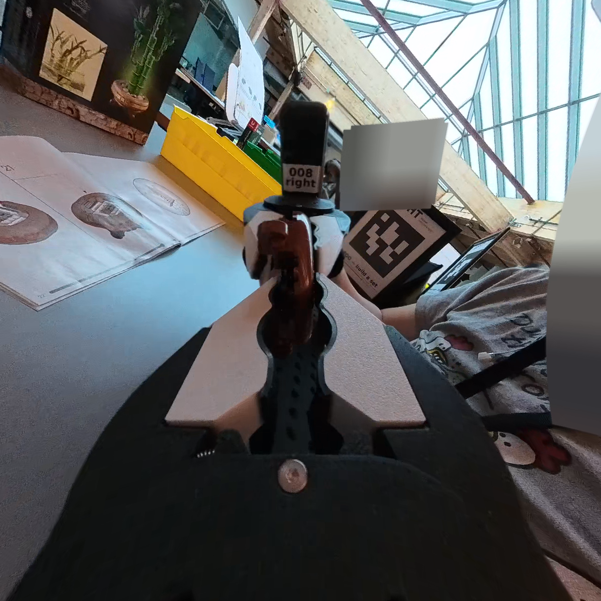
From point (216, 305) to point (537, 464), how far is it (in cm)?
33.5

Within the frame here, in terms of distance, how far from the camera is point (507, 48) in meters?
4.970

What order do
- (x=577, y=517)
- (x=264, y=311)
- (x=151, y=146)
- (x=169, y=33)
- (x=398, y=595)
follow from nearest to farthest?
1. (x=398, y=595)
2. (x=264, y=311)
3. (x=577, y=517)
4. (x=169, y=33)
5. (x=151, y=146)

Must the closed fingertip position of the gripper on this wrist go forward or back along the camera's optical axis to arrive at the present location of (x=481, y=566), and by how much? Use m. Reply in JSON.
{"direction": "back", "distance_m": 0.113}

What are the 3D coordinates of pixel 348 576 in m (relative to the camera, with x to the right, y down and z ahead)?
(0.007, 0.042, 0.039)

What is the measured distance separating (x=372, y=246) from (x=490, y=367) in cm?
53.3

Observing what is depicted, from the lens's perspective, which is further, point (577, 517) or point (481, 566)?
point (577, 517)

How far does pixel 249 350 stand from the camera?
85 millimetres

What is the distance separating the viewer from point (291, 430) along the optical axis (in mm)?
213

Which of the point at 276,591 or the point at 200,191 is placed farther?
the point at 200,191

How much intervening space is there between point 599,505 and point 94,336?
0.379 m

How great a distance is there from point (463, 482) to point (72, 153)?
1.595ft

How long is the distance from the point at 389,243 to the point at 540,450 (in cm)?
58.9

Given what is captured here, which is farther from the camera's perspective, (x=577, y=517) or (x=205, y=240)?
(x=205, y=240)

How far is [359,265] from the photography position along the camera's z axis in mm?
768

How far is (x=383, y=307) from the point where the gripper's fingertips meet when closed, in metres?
0.693

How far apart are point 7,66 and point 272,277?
0.541m

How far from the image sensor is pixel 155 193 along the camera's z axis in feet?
1.339

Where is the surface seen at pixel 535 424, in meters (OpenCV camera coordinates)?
(0.197, 0.104, 0.212)

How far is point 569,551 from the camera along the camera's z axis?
17.1 cm

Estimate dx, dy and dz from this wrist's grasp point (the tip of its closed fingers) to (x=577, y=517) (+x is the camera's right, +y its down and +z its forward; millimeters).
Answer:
(198, 169, 27)

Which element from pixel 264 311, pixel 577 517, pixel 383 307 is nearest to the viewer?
pixel 264 311

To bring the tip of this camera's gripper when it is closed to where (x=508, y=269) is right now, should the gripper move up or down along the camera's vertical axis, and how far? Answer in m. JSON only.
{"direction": "up", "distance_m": 0.030}

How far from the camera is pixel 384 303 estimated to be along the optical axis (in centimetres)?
79.1

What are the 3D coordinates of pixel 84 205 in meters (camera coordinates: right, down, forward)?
(-0.230, -0.101, 0.268)

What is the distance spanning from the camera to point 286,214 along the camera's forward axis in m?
0.242

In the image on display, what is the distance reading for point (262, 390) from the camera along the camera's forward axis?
0.235 feet
